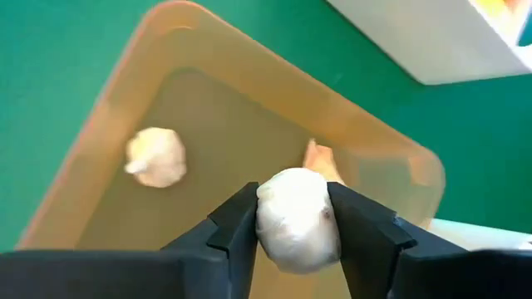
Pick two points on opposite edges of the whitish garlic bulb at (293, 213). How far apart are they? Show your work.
True size ≈ 3.5 cm
Opposite edges: (283, 171), (307, 272)
Size in pixels = sqrt((307 - 283)^2 + (272 - 171)^2) = 104 px
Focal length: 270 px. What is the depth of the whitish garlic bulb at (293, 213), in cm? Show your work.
Depth = focal length * true size / size in pixels = 270 * 3.5 / 104 = 9.1 cm
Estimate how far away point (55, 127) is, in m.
0.16
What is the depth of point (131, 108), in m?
0.16
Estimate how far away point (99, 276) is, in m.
0.04
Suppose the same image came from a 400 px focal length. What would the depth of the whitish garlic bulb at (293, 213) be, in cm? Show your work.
Depth = focal length * true size / size in pixels = 400 * 3.5 / 104 = 13.5 cm
